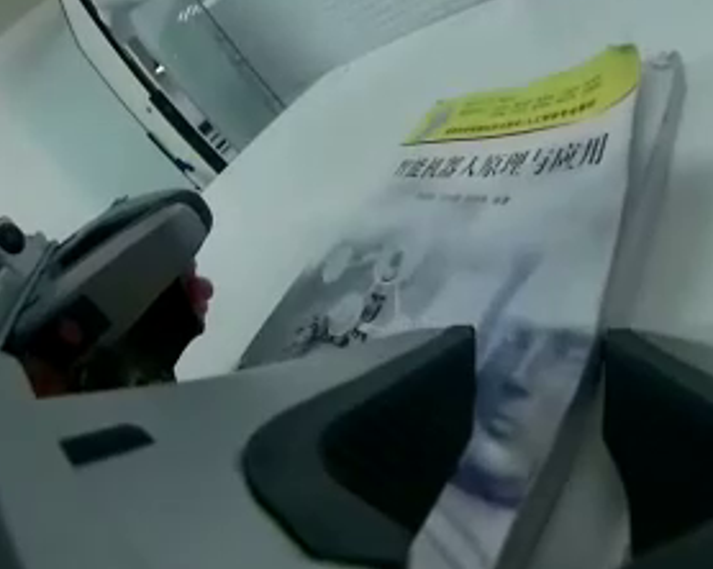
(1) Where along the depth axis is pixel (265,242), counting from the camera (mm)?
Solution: Its depth is about 391mm.
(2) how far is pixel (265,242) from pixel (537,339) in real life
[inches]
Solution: My estimate is 12.4in.
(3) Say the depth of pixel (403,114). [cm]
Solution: 35.5cm.
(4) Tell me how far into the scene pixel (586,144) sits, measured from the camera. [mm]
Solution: It's roughly 129mm from the lens.
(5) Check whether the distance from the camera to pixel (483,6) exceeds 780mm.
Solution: No
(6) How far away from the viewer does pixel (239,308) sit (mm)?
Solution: Close to 339mm.
